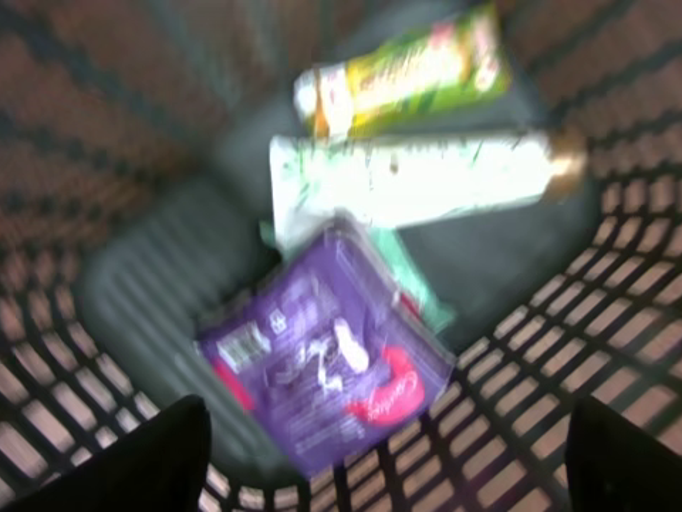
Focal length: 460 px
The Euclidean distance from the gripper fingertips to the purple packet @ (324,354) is 18.4 cm.
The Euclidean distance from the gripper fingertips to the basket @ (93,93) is 17.4 cm.
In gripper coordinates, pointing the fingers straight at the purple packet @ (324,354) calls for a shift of 3.3 cm to the left and 10.0 cm down.
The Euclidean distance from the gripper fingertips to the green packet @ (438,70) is 25.7 cm.
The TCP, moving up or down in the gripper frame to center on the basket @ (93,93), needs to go 5.1 cm up.
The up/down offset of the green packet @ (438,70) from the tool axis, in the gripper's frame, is 5.0 cm up.
